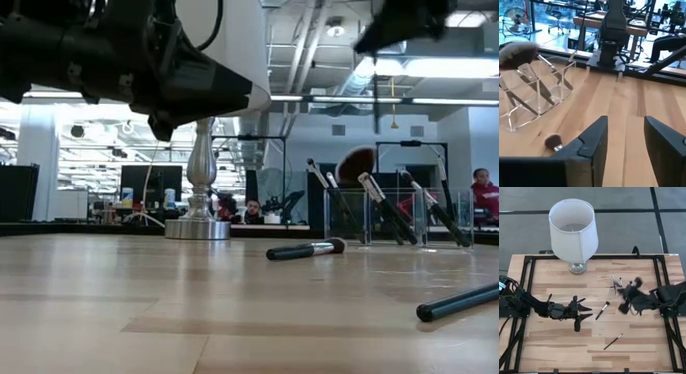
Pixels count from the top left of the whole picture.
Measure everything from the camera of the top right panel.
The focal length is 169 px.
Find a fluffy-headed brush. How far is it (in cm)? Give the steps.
Pixel: (515, 54)
Edges: (514, 42), (517, 69)
Size in the image = sqrt((517 - 514)^2 + (69 - 42)^2) = 27 px
Real size: about 4.4 cm
Depth = focal length * real size / size in the image = 169 * 4.4 / 27 = 27.5 cm
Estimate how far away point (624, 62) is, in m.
0.60
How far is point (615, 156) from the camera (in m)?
0.28
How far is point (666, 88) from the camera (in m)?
0.54
